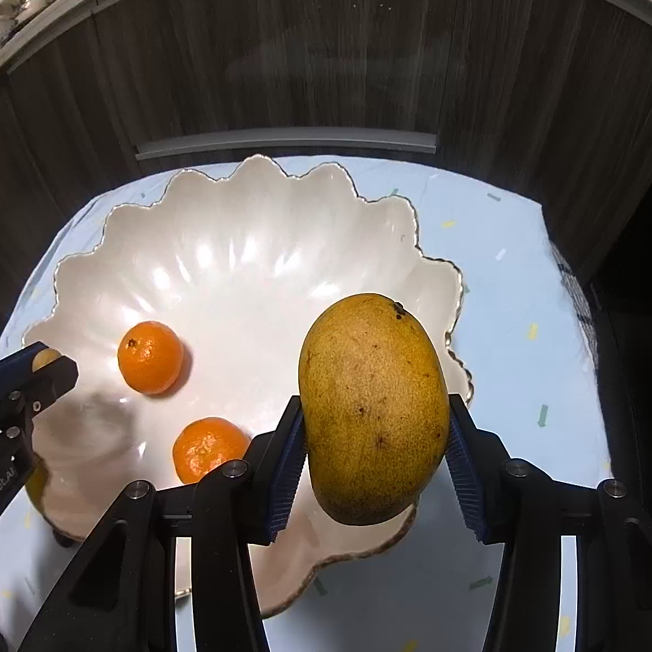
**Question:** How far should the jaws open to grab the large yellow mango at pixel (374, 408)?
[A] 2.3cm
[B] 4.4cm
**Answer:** [B] 4.4cm

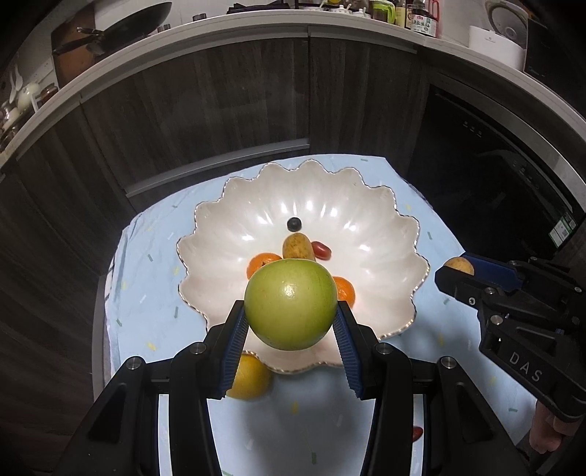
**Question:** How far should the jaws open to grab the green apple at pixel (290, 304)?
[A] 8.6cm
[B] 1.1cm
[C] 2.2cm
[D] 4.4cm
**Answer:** [D] 4.4cm

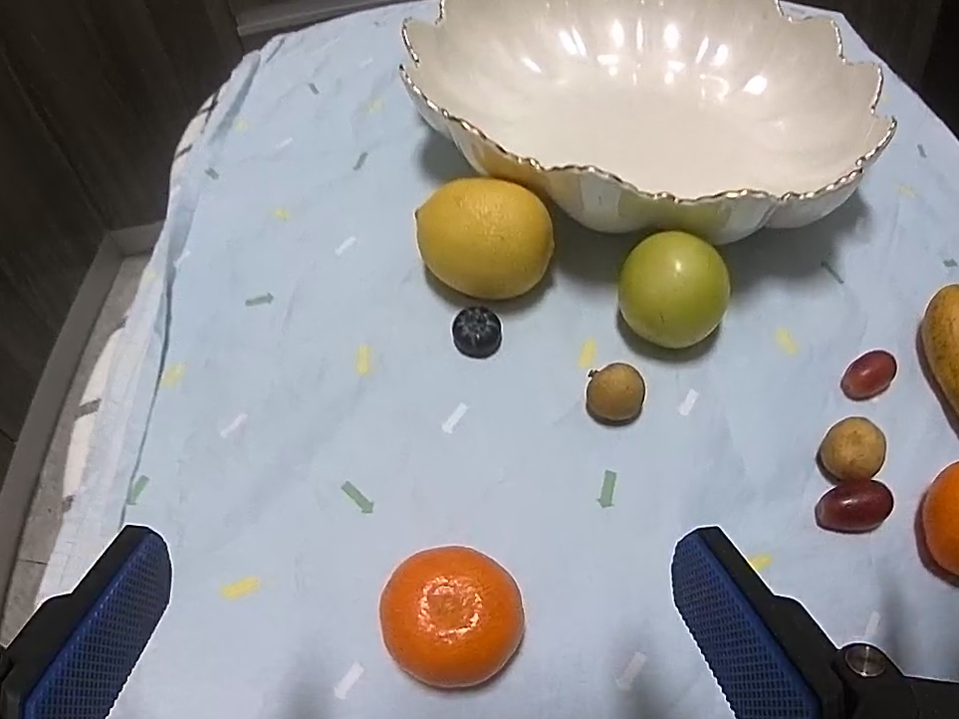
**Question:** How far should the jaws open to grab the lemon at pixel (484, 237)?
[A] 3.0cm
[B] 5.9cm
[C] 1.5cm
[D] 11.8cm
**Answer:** [B] 5.9cm

